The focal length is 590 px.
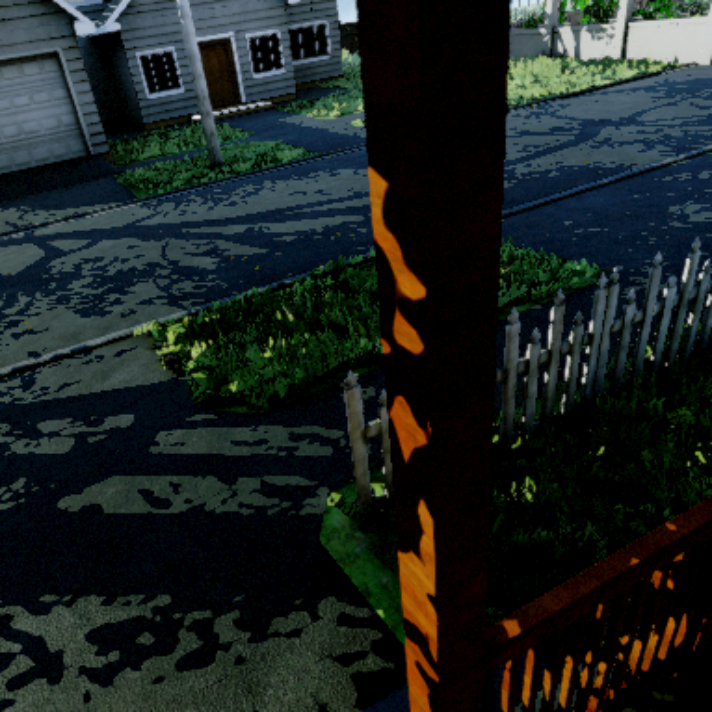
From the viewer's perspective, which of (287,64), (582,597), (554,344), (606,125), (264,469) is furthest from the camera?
(287,64)

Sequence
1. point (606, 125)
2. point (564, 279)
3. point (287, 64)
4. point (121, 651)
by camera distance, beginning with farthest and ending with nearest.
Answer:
point (287, 64)
point (606, 125)
point (564, 279)
point (121, 651)

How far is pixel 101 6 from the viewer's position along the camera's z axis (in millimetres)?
22175

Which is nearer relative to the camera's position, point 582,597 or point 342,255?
point 582,597

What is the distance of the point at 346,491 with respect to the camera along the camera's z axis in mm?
4087

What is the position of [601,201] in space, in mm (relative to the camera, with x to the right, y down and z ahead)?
(3606, -2231, 9425)

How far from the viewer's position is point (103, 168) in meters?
15.8

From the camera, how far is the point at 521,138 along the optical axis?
555 inches

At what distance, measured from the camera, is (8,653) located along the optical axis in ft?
10.1

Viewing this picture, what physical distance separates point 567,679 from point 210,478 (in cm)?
310

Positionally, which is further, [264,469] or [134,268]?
[134,268]

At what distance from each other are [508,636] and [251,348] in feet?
15.9

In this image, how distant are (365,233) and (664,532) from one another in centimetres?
816

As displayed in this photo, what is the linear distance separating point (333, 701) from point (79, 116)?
17.1 meters

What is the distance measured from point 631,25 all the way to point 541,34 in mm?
4055

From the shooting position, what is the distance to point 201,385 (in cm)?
565

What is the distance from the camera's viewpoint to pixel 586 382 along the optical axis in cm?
439

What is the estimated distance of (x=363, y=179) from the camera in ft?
41.1

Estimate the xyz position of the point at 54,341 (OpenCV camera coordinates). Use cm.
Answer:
(-375, -17, 718)

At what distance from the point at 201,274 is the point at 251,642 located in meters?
6.51

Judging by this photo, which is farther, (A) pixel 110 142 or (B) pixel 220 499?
(A) pixel 110 142

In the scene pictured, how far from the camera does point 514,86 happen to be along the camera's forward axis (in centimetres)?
2006

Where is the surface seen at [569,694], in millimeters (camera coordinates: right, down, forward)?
(663, 1058, 1804)
